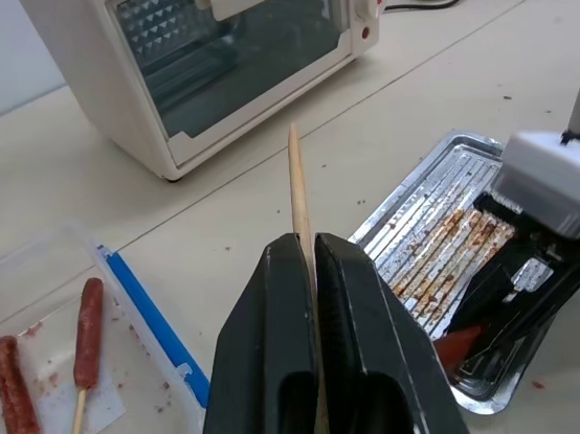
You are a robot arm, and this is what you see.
Is the spot at pixel 194,229 farther from the camera than the spot at pixel 201,312? True or false?
true
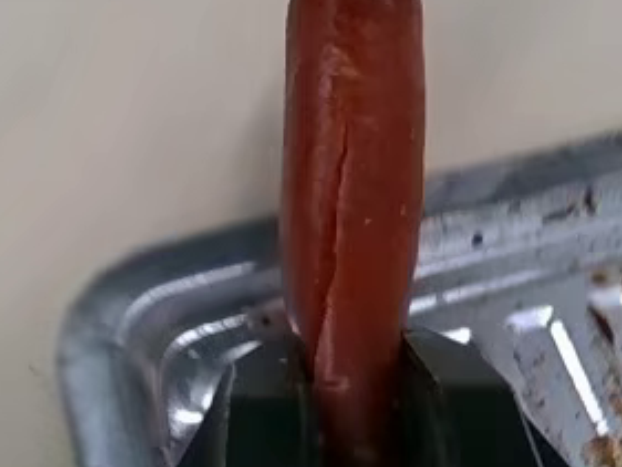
Is the spot at pixel 113,317 farther from the camera than the red sausage seen at 355,153? True or false?
true
